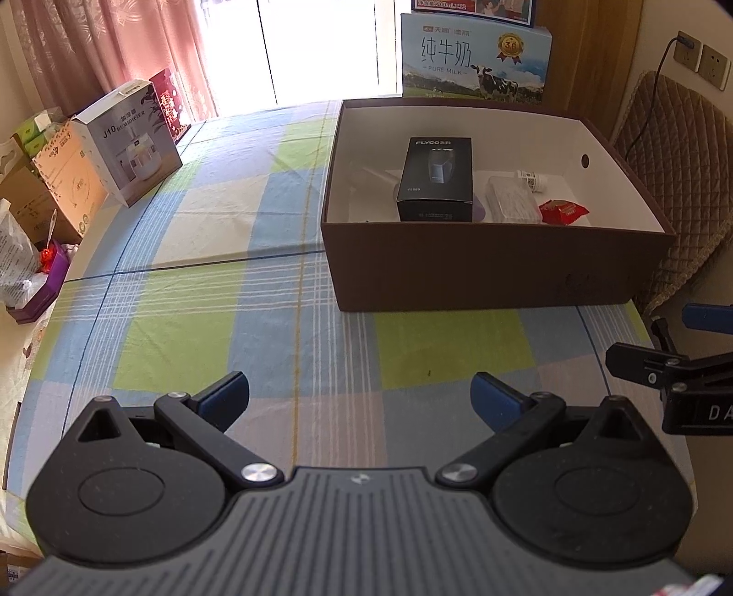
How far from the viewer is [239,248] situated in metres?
0.404

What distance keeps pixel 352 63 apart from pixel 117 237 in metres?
1.479

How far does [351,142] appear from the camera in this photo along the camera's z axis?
0.437m

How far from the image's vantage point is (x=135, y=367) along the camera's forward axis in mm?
309

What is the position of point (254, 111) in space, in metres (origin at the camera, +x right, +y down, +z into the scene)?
(-0.238, -0.407, 0.664)

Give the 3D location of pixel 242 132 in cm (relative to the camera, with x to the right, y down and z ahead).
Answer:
(-23.7, -31.9, 60.1)

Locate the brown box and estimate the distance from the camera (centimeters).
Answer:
(481, 271), 27.7 centimeters

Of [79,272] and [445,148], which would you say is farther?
[79,272]

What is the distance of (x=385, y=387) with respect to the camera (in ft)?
0.943

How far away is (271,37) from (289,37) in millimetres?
85

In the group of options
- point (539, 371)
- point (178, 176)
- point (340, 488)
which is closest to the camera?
point (340, 488)

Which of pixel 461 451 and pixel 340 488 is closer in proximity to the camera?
pixel 340 488

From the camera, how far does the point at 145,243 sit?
428mm

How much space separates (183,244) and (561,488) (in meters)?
0.474

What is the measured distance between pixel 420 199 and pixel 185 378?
293 millimetres

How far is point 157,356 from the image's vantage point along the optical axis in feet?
1.042

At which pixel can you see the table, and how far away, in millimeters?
(193,321), 344 millimeters

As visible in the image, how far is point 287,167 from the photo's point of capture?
0.503 meters

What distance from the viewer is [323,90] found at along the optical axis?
153.5 centimetres
